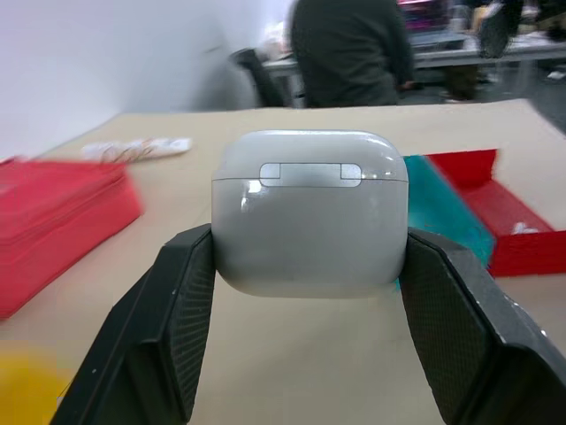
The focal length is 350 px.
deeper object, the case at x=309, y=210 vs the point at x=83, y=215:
the point at x=83, y=215
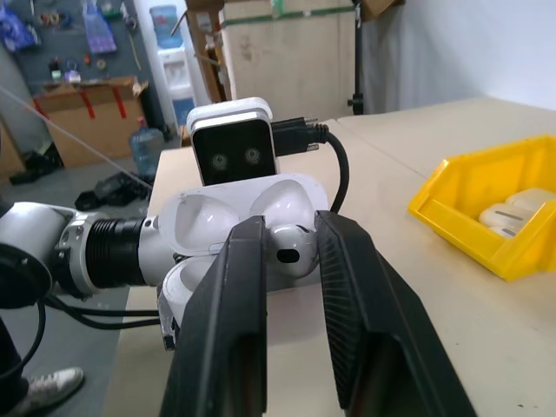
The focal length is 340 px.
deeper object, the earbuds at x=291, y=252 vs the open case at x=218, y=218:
the open case
